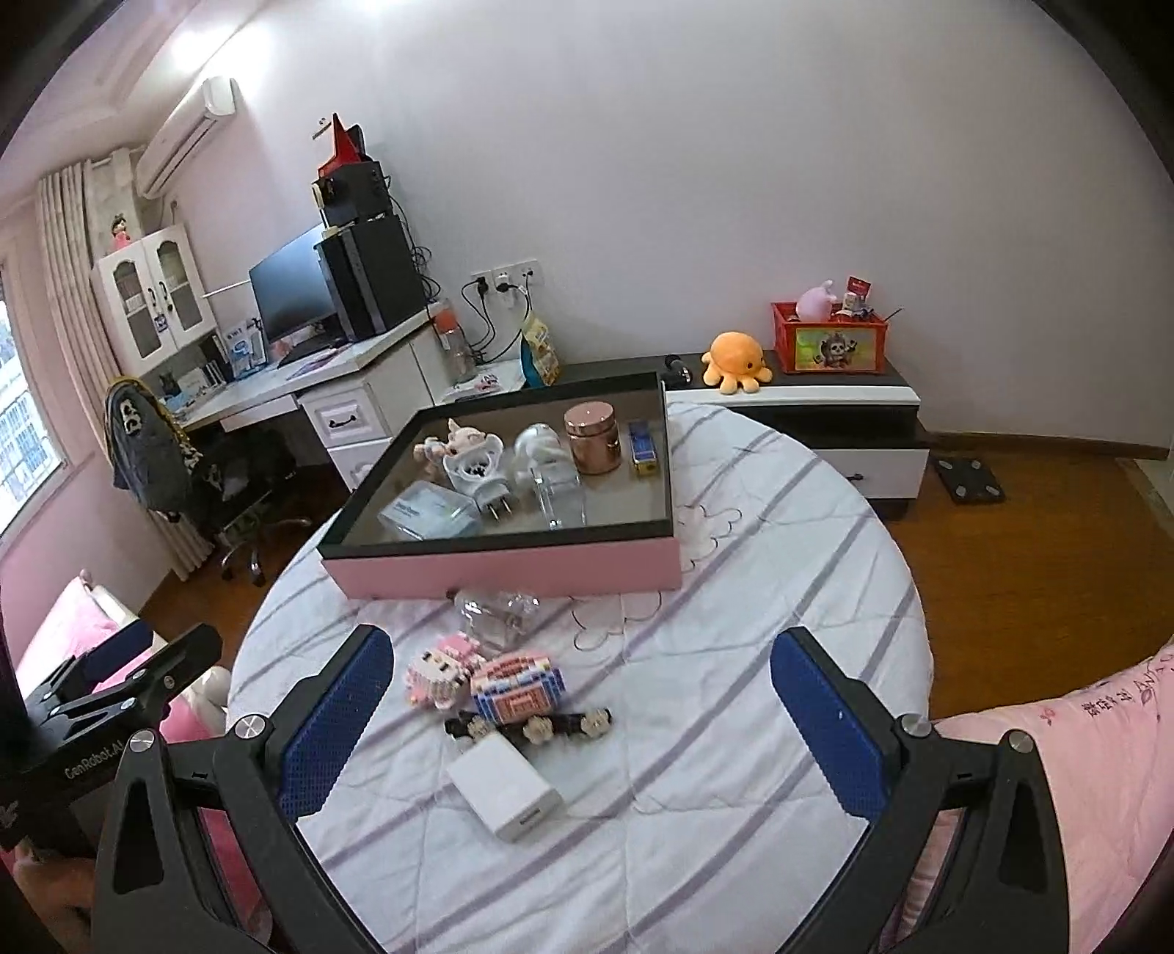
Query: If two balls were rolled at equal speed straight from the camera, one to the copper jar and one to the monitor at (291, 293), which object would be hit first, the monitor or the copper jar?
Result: the copper jar
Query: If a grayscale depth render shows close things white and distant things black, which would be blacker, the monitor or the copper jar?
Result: the monitor
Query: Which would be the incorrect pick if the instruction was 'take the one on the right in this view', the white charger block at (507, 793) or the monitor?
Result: the monitor
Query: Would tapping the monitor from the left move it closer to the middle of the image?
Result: yes
